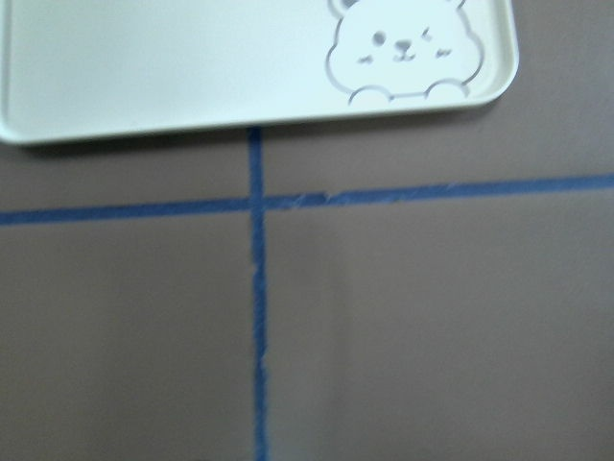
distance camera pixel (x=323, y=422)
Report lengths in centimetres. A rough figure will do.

29 centimetres

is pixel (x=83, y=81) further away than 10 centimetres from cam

yes

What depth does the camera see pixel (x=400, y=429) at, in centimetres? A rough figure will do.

29 centimetres

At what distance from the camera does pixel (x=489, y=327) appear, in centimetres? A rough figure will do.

30 centimetres

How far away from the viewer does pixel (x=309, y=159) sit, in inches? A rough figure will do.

12 inches

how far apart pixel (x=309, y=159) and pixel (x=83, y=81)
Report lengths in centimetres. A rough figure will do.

18 centimetres

